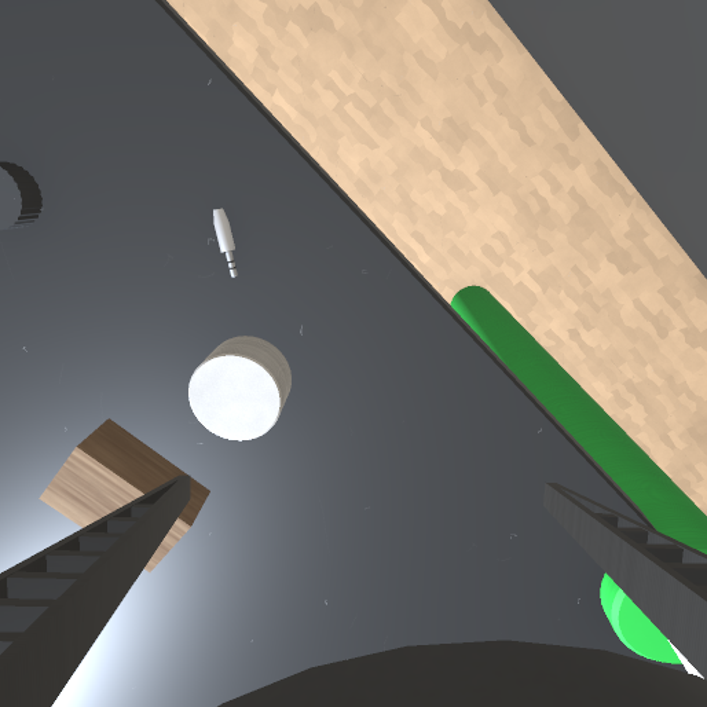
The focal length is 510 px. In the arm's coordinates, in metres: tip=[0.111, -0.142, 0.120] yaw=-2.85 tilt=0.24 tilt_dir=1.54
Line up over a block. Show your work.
Block: pixel (116, 482)
Going straight down, the gripper lands at: (373, 349)
Offset right in the image ≈ -0.142 m
Offset up in the image ≈ -0.074 m
Image right, in the arm's axes = (cos(yaw), sin(yaw)) = (cos(-2.85), sin(-2.85)) = (-0.958, -0.287)
Image up, in the arm's axes = (-sin(yaw), cos(yaw)) = (0.287, -0.958)
Move = offset right × image right + offset up × image up = -0.142 × (-0.958, -0.287) + (-0.074) × (0.287, -0.958) = (0.115, 0.112) m
Target = tip + move = (0.111, -0.142) + (0.115, 0.112) = (0.226, -0.030) m
Length of the move = √(0.115² + 0.112²) = 0.161 m
Already lined up (within 0.02 m)? 0.161 ≥ 0.02, so no
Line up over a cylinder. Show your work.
Cylinder: pixel (241, 388)
Going straight down, the gripper lands at: (373, 349)
Offset right in the image ≈ -0.068 m
Offset up in the image ≈ -0.014 m
Image right, in the arm's axes = (cos(yaw), sin(yaw)) = (cos(-2.85), sin(-2.85)) = (-0.958, -0.287)
Image up, in the arm's axes = (-sin(yaw), cos(yaw)) = (0.287, -0.958)
Move = offset right × image right + offset up × image up = -0.068 × (-0.958, -0.287) + (-0.014) × (0.287, -0.958) = (0.061, 0.033) m
Target = tip + move = (0.111, -0.142) + (0.061, 0.033) = (0.172, -0.109) m
Length of the move = √(0.061² + 0.033²) = 0.069 m
Already lined up (within 0.02 m)? 0.069 ≥ 0.02, so no
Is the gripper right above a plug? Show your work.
Plug: pixel (224, 238)
Going straight down, the gripper lands at: (373, 349)
Offset right in the image ≈ -0.080 m
Offset up in the image ≈ 0.060 m
Image right, in the arm's axes = (cos(yaw), sin(yaw)) = (cos(-2.85), sin(-2.85)) = (-0.958, -0.287)
Image up, in the arm's axes = (-sin(yaw), cos(yaw)) = (0.287, -0.958)
Move = offset right × image right + offset up × image up = -0.080 × (-0.958, -0.287) + 0.060 × (0.287, -0.958) = (0.094, -0.035) m
Target = tip + move = (0.111, -0.142) + (0.094, -0.035) = (0.205, -0.177) m
Length of the move = √(0.094² + (-0.035)²) = 0.100 m
Lined up (within 0.02 m)? 0.100 ≥ 0.02, so no
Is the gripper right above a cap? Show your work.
Cap: pixel (0, 194)
Going straight down, the gripper lands at: (373, 349)
Offset right in the image ≈ -0.193 m
Offset up in the image ≈ 0.079 m
Image right, in the arm's axes = (cos(yaw), sin(yaw)) = (cos(-2.85), sin(-2.85)) = (-0.958, -0.287)
Image up, in the arm's axes = (-sin(yaw), cos(yaw)) = (0.287, -0.958)
Move = offset right × image right + offset up × image up = -0.193 × (-0.958, -0.287) + 0.079 × (0.287, -0.958) = (0.208, -0.020) m
Target = tip + move = (0.111, -0.142) + (0.208, -0.020) = (0.319, -0.162) m
Length of the move = √(0.208² + (-0.020)²) = 0.209 m
Lined up (within 0.02 m)? 0.209 ≥ 0.02, so no
